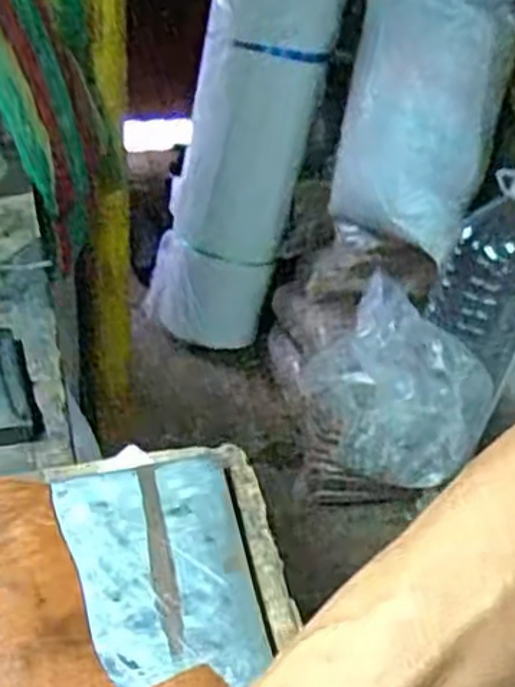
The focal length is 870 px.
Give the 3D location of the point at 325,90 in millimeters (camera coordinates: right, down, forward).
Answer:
(154, -577, 2154)

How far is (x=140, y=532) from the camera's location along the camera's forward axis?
49.8 cm

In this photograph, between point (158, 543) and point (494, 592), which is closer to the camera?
point (494, 592)

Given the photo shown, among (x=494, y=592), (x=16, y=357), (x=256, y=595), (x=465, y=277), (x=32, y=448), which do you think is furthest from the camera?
(x=465, y=277)

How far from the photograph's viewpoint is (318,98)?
2.16m

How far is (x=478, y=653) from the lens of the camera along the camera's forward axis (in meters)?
0.27

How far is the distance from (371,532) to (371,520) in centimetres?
2.5

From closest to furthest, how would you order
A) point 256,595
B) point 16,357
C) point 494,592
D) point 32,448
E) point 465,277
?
point 494,592 → point 256,595 → point 32,448 → point 16,357 → point 465,277

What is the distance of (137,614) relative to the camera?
1.474ft

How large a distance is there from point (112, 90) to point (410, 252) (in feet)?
2.54

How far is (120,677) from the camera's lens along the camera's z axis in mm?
417

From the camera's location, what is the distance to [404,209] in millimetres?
1969

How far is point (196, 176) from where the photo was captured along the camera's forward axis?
2248 millimetres

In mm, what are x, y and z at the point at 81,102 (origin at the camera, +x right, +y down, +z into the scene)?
(-282, -375, 1442)

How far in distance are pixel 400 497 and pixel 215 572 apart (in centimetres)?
145.6

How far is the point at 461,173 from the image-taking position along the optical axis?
1.99 m

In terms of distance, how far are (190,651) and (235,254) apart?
6.472ft

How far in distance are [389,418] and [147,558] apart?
1.25 metres

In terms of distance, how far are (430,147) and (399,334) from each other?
0.45 metres

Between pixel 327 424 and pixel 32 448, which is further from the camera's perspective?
pixel 327 424

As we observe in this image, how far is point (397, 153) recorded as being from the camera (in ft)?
6.48

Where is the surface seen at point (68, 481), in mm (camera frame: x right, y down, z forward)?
(-117, 86, 529)

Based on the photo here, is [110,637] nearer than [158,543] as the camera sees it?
Yes
